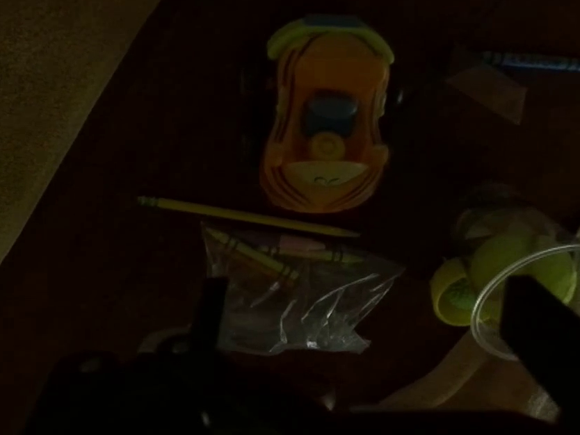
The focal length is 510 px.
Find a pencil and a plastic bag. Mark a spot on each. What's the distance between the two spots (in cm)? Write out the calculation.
Pencil: at (203, 210), depth ≈ 37.7 cm
Plastic bag: at (308, 284), depth ≈ 39.3 cm
Gap across the image ≈ 9.7 cm
Depth gap = 39.3 - 37.7 = 1.6 cm
Total distance = sqrt(gap across the image^2 + depth gap^2) = sqrt(9.7^2 + 1.6^2) = 9.8 cm
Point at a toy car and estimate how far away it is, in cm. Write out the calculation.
Position in the image: (323, 159)
Edges: (321, 212), (332, 16)
Size in pixels = sqrt((332 - 321)^2 + (212 - 16)^2) = 196 px
Actual size ≈ 11.5 cm
Depth = focal length * actual size / size in pixels = 510 * 11.5 / 196 = 29.9 cm
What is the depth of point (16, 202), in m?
0.364
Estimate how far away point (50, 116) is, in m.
0.328
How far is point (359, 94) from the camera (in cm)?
28.0
